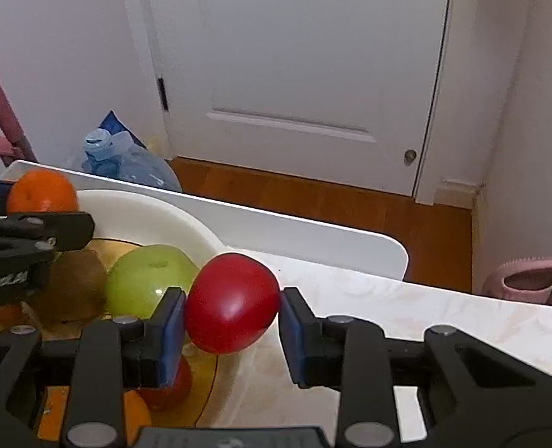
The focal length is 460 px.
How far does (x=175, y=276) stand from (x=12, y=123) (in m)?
0.330

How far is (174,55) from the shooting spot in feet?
3.978

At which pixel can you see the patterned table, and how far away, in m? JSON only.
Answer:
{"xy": [539, 348], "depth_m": 0.238}

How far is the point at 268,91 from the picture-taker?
4.044 feet

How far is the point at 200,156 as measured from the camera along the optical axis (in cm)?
148.0

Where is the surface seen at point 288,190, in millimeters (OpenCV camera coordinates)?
(37, -99, 1413)

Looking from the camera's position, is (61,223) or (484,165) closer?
(61,223)

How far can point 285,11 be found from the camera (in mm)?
1043

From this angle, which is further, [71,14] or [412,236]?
[412,236]

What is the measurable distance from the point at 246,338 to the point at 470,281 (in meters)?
1.179

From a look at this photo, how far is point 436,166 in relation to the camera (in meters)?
1.257

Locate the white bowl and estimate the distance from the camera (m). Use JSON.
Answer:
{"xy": [160, 212], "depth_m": 0.270}

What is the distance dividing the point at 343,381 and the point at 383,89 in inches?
45.11

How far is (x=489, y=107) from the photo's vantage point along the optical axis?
1078 millimetres

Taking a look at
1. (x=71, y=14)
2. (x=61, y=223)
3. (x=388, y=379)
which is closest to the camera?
(x=388, y=379)

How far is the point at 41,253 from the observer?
0.473 feet

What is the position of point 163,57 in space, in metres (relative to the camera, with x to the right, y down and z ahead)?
(-0.309, -0.464, 1.226)

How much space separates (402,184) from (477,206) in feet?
0.761

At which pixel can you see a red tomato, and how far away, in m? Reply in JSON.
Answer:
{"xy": [231, 303], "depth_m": 0.130}

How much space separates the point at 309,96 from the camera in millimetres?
1209
